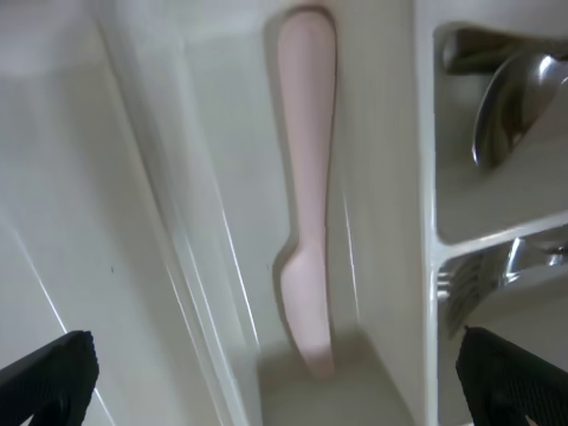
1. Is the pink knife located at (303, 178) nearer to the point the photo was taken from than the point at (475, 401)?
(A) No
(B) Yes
A
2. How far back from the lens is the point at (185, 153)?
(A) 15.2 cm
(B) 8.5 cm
A
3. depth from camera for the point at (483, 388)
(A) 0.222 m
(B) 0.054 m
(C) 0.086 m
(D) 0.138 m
C
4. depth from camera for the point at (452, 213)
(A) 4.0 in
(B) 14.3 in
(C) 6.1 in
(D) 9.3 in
C
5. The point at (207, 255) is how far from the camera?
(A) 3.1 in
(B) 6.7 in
B
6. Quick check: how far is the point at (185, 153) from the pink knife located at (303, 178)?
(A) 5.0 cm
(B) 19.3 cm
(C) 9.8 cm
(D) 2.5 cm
A
